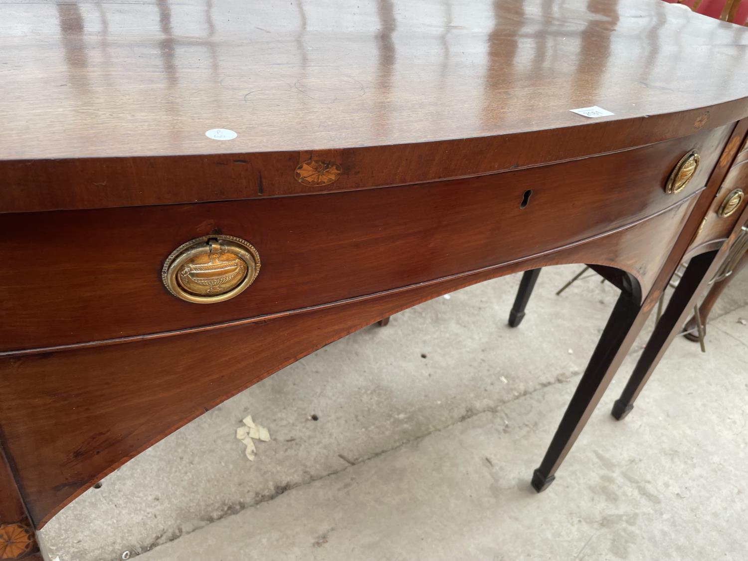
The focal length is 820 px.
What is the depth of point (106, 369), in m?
0.675
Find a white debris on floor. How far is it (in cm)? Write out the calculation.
Pixel: (251, 435)
Endpoints: (251, 415), (253, 461)
Size in pixels = √((253 - 251)² + (461 - 415)²) = 46 px
Real size ≈ 7.7 cm
Depth = focal length × real size / size in pixels = 820 × 7.7 / 46 = 137.3 cm
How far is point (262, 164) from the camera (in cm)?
61.1
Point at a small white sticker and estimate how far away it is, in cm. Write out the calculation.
Pixel: (592, 111)
Endpoints: (569, 110), (615, 113)
Size in pixels = √((615 - 569)² + (113 - 110)²) = 46 px
Real size ≈ 4.3 cm
Depth = focal length × real size / size in pixels = 820 × 4.3 / 46 = 76.7 cm
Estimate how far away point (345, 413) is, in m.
1.444
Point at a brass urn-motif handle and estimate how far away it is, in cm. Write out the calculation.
Pixel: (211, 269)
Endpoints: (161, 279), (259, 259)
Size in pixels = √((259 - 161)² + (279 - 259)²) = 100 px
Real size ≈ 7.9 cm
Depth = focal length × real size / size in pixels = 820 × 7.9 / 100 = 64.8 cm
